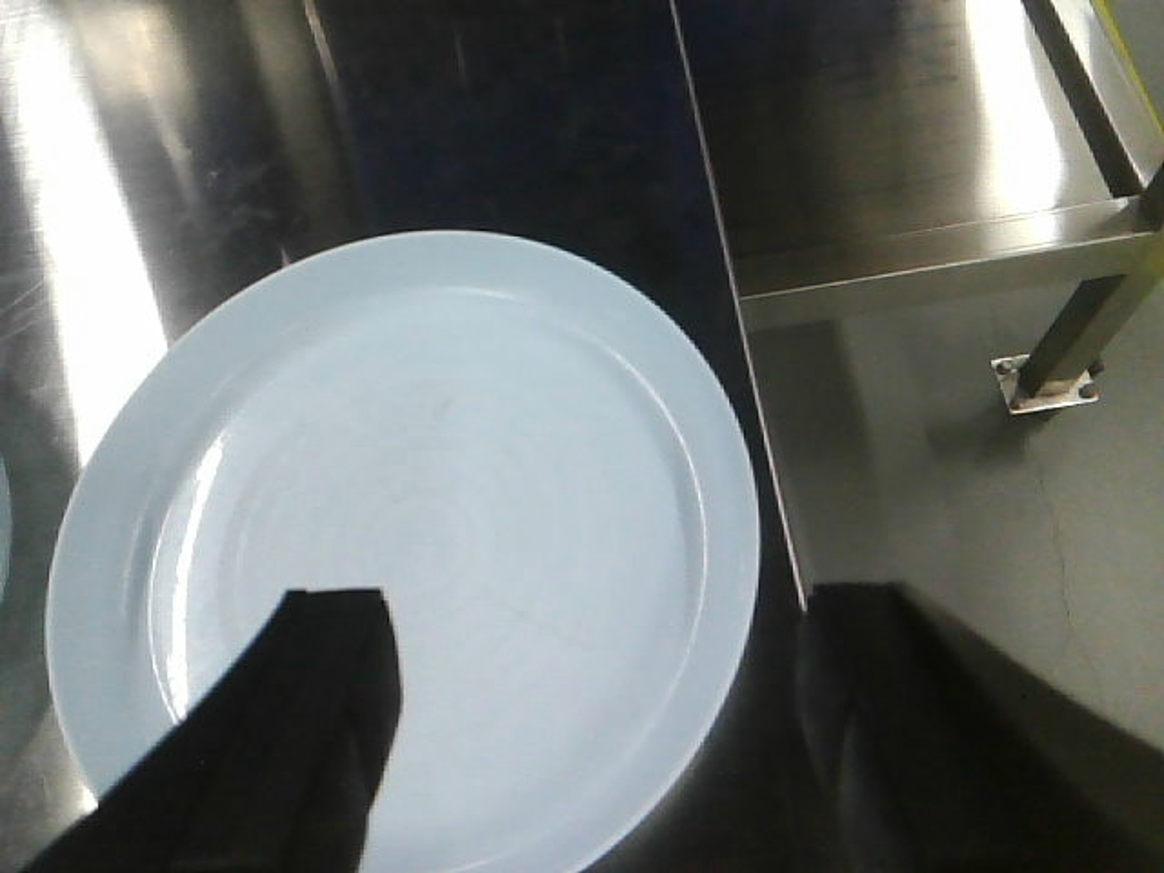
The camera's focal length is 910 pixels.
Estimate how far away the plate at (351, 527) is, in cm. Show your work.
Actual size ≈ 18.5 cm
Edge pixels: (95, 453), (745, 641)
Size in the image = √((745 - 95)² + (641 - 453)²) = 677 px
Depth = focal length · actual size / size in the image = 910 · 18.5 / 677 = 24.9 cm
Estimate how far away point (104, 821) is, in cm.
7.5
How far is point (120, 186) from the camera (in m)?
0.330
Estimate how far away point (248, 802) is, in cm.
7.7
